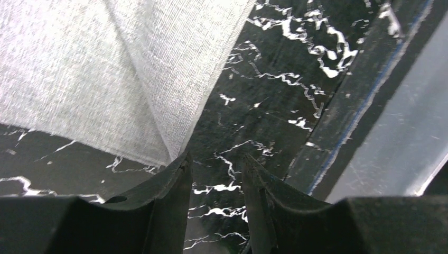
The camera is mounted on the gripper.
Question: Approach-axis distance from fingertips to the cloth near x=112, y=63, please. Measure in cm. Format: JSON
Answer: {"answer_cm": 4.4}

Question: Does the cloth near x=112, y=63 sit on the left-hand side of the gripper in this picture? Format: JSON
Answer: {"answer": true}

